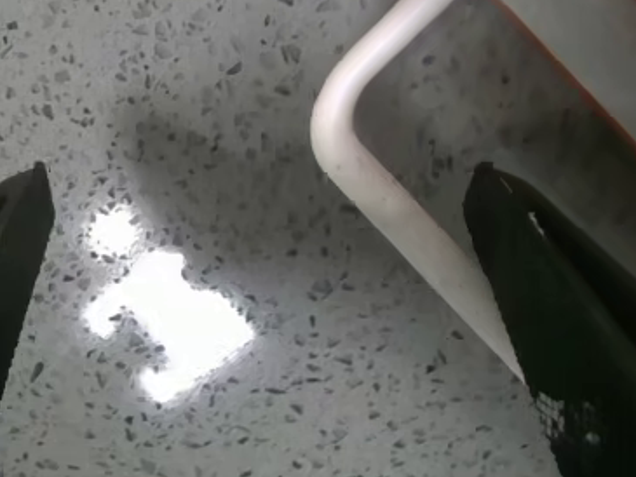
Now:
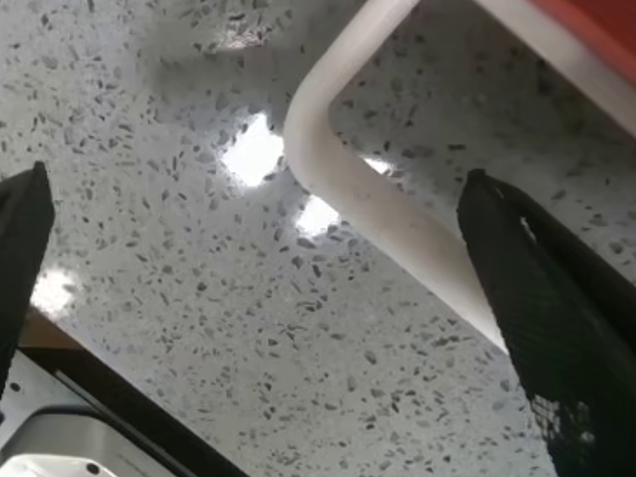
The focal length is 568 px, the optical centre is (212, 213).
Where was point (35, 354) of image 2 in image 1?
out of view
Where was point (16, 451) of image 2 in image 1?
out of view
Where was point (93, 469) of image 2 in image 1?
out of view
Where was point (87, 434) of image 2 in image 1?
out of view
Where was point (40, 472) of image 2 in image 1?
out of view
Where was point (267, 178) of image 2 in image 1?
out of view
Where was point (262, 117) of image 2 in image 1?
out of view
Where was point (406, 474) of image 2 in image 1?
out of view
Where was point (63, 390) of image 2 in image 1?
out of view
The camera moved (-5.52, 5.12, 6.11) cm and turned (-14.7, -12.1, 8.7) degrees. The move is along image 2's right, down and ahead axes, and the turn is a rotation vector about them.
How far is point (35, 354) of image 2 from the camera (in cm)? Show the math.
Match in image 1: out of view, so can't triangulate
Depth ~ 30.5 cm
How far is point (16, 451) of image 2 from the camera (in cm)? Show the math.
Match in image 1: out of view, so can't triangulate
Depth ~ 31.3 cm
